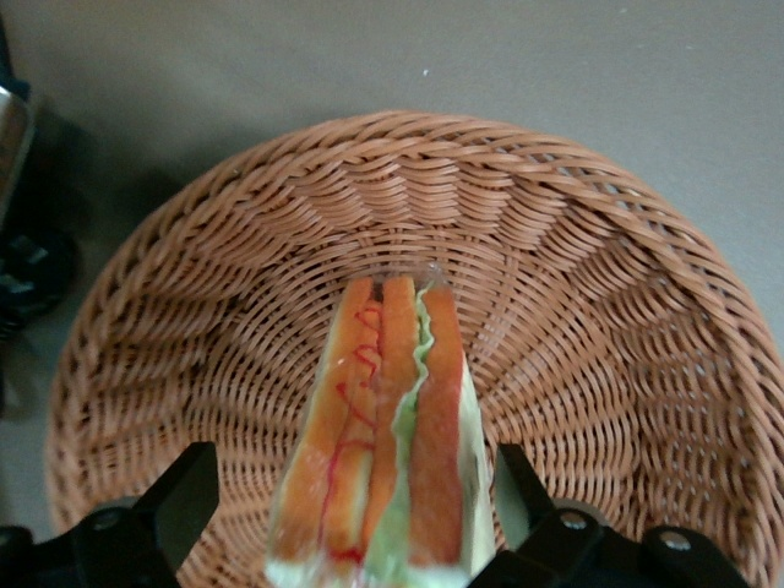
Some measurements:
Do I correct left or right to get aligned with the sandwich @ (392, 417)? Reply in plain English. With respect to the fingers, the sandwich @ (392, 417) is located on the right.
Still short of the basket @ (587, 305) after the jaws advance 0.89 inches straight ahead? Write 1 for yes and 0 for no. 1
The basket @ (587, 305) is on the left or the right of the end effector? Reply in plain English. The basket @ (587, 305) lies to the gripper's right.
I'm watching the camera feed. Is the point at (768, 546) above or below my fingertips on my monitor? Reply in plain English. In the picture, the point at (768, 546) is below the fingertips.
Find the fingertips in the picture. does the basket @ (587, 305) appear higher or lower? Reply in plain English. In the picture, the basket @ (587, 305) appears higher than the fingertips.
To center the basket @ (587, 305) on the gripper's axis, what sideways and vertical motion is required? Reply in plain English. The alignment correction needed for the basket @ (587, 305) in the end effector's frame is 3.8 inches to the right and 1.7 inches up.
